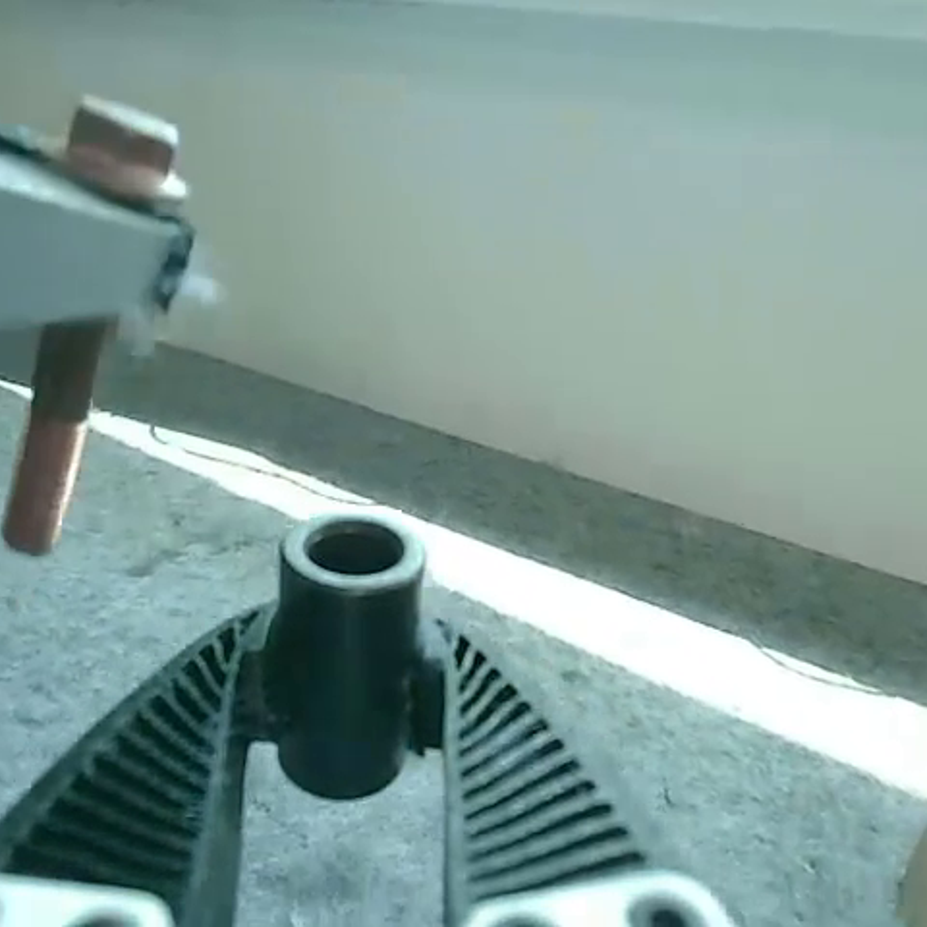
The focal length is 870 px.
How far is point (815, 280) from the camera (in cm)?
41.2
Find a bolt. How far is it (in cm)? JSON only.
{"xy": [62, 387], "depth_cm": 13.5}
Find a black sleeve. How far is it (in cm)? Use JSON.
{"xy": [352, 647], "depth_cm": 10.1}
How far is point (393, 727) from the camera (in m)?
0.110
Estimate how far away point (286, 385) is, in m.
0.593
